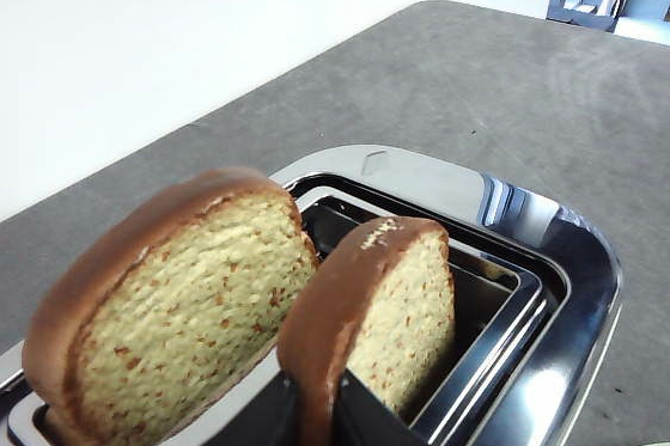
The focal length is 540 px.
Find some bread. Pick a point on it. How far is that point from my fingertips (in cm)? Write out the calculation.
Where the fingertips would meet: pixel (313, 382), depth: about 13.3 cm
Bread: pixel (157, 321), depth: about 16.4 cm
Forward = object depth - fingertip depth = 16.4 - 13.3 = 3.1 cm
Right of the fingertips: about -4.7 cm
Down from the fingertips: about -1.2 cm
Straight-line distance = sqrt(forward^2 + right^2 + down^2) = sqrt(3.1^2 + (-4.7)^2 + (-1.2)^2) = 5.8 cm
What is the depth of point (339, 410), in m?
0.110
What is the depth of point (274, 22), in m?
0.725
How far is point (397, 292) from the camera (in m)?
0.140
